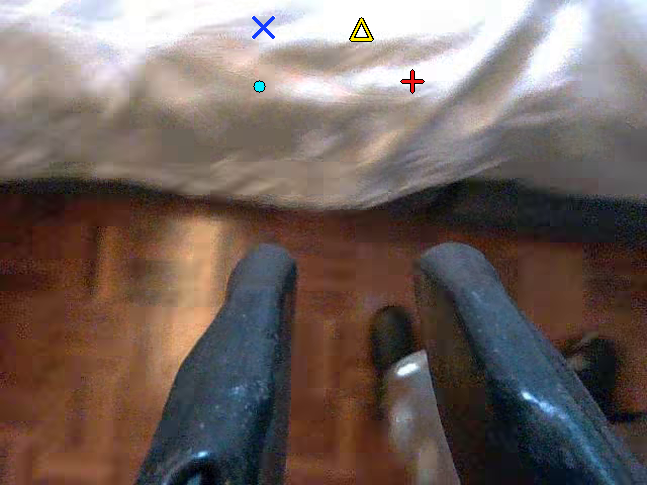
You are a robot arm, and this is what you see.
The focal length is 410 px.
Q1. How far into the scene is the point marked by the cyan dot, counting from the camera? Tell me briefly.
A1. 26.1 cm from the camera.

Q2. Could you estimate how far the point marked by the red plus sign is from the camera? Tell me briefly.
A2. Roughly 24.9 cm from the viewpoint.

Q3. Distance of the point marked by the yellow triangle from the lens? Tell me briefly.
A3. I'd estimate 24.4 cm.

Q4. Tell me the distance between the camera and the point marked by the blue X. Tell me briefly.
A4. Somewhere near 24.8 cm.

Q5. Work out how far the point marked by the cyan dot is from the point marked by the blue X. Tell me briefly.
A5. My estimate is 3.4 cm.

